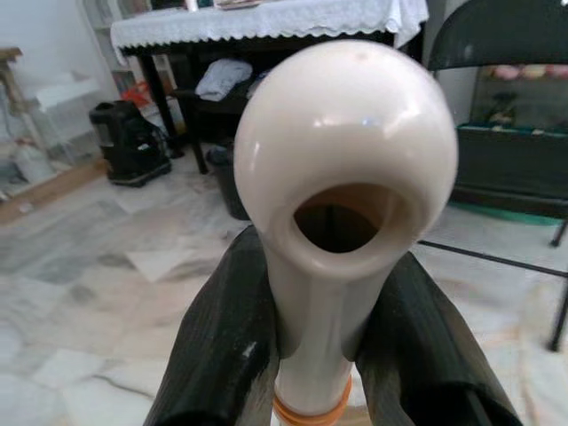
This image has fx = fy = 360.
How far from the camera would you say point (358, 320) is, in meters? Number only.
0.068
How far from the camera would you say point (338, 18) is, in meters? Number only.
1.070
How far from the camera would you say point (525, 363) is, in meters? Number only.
0.825
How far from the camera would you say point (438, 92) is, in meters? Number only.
0.072
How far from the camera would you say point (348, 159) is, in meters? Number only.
0.062
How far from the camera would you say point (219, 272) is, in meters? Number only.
0.078
